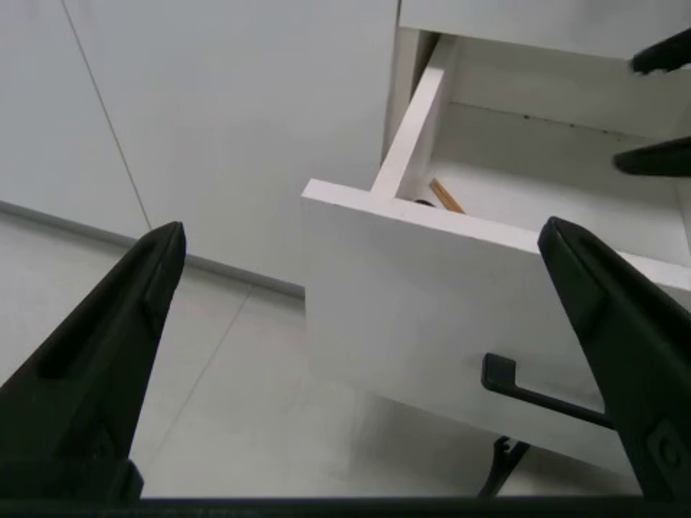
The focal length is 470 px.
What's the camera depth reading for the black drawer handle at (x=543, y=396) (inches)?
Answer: The black drawer handle at (x=543, y=396) lies at roughly 12.6 inches from the camera.
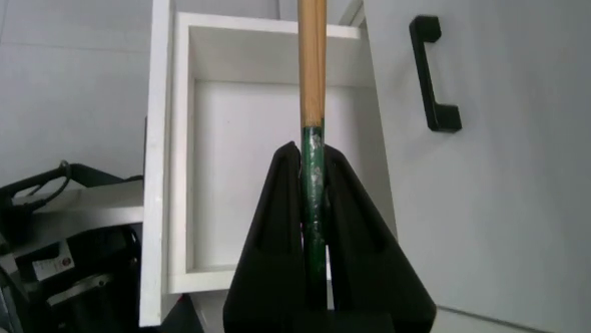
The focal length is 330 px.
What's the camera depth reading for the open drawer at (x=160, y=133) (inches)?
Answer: The open drawer at (x=160, y=133) lies at roughly 12.8 inches from the camera.
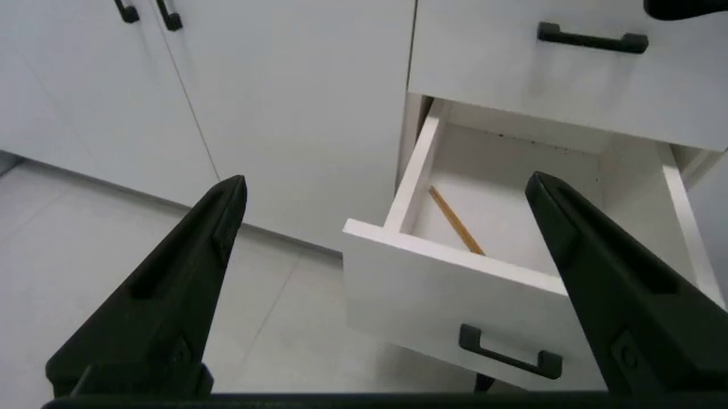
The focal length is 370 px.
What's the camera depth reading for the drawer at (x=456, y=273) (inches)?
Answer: The drawer at (x=456, y=273) lies at roughly 13.4 inches from the camera.
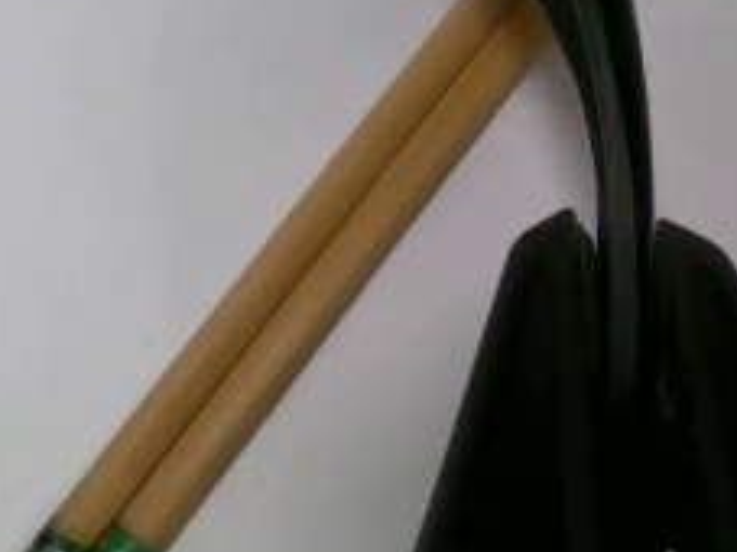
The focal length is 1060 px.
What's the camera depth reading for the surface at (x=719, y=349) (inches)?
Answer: The surface at (x=719, y=349) lies at roughly 3.6 inches from the camera.
